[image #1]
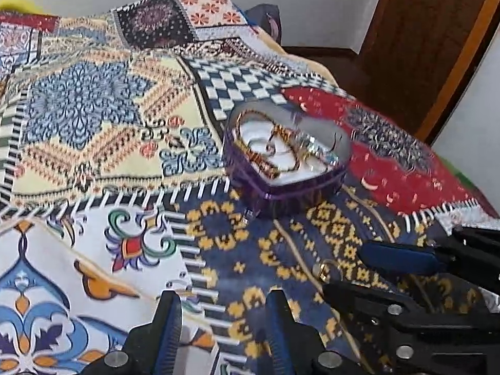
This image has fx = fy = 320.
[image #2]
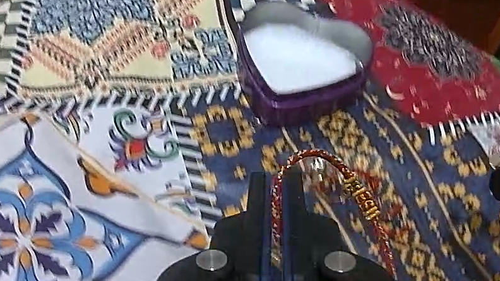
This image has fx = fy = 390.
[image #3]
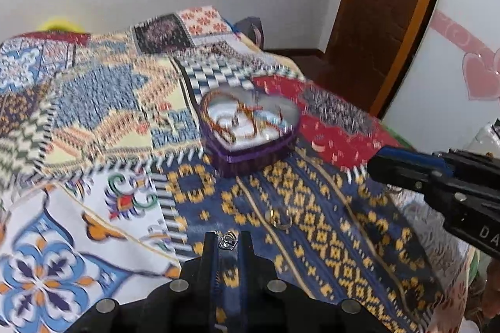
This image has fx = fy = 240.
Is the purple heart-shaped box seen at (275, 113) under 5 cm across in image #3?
No.
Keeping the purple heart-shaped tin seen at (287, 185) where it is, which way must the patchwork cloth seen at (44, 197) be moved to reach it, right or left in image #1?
right
